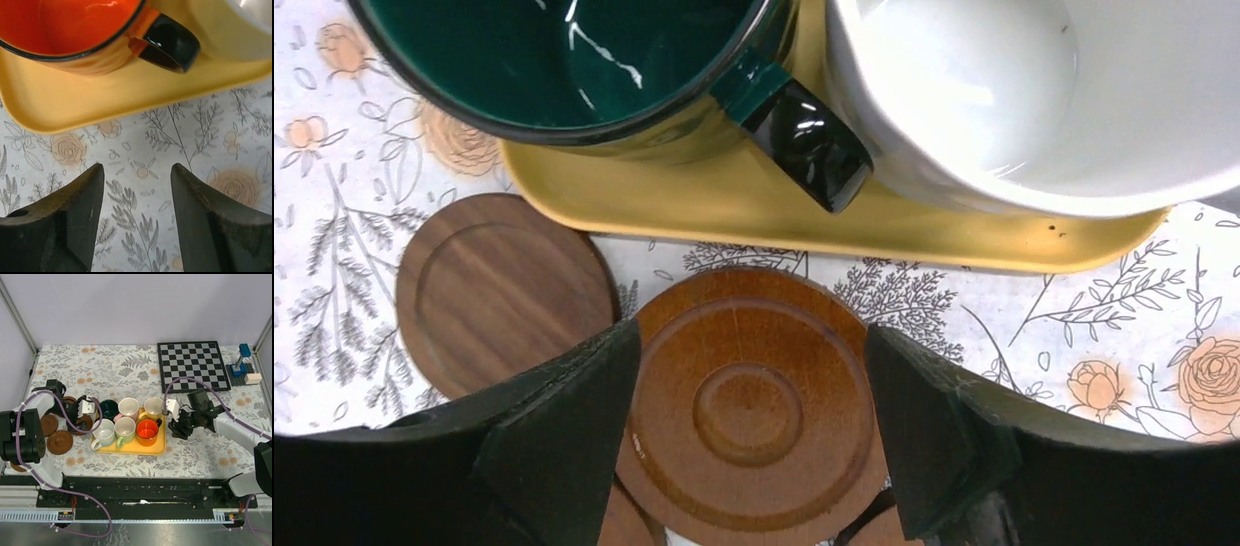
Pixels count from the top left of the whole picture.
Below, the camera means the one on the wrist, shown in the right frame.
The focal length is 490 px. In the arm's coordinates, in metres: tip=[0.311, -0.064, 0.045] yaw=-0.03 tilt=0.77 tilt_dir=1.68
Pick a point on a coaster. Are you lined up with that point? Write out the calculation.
Coaster: at (753, 409)
Where the gripper would land, going straight down: (762, 324)
Offset right in the picture ~ -0.003 m
Offset up in the picture ~ -0.033 m
Picture right, in the arm's axes = (cos(yaw), sin(yaw)) = (cos(-0.03), sin(-0.03)) = (1.000, -0.030)
Picture up, in the arm's axes = (-sin(yaw), cos(yaw)) = (0.030, 1.000)
Move = offset right * picture right + offset up * picture up = -0.003 * (1.000, -0.030) + (-0.033) * (0.030, 1.000) = (-0.004, -0.033) m
Goal = tip + move = (0.311, -0.064) + (-0.004, -0.033) = (0.307, -0.097) m
Distance to move = sqrt((-0.004)**2 + (-0.033)**2) = 0.033 m
Lined up (within 0.02 m)? 0.033 >= 0.02, so no
